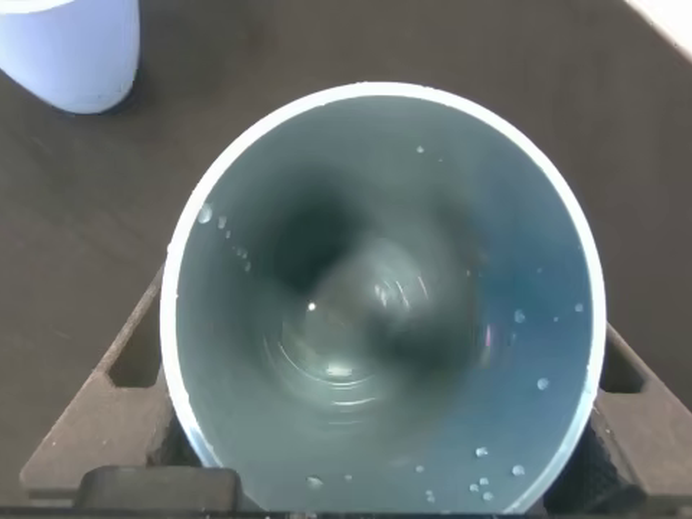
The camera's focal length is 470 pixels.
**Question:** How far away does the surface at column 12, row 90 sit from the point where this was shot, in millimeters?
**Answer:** 237 millimeters, roughly.

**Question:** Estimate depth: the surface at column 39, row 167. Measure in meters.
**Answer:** The surface at column 39, row 167 sits about 0.234 meters away.

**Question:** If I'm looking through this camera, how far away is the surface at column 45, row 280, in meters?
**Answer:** Close to 0.227 meters.

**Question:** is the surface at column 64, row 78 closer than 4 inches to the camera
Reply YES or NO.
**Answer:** NO

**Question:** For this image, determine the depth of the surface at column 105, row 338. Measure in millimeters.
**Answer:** Maybe 230 millimeters.

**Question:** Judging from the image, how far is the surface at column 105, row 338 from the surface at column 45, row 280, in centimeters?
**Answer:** roughly 4.2 centimeters

